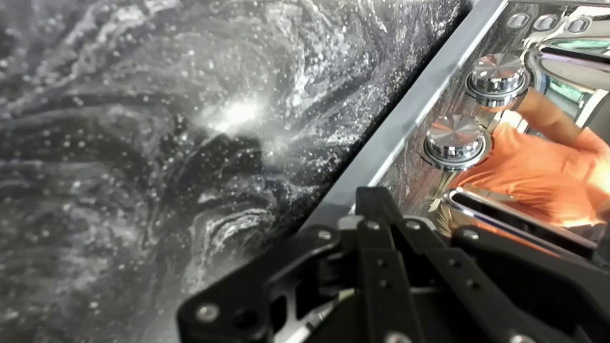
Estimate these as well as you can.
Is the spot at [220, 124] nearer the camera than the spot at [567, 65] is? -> yes
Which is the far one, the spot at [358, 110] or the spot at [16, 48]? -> the spot at [358, 110]
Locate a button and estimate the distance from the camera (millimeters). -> [546, 22], 233 millimetres
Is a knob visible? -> yes
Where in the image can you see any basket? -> The camera can't see the basket from here.
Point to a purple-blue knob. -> I can't find the purple-blue knob in this picture.
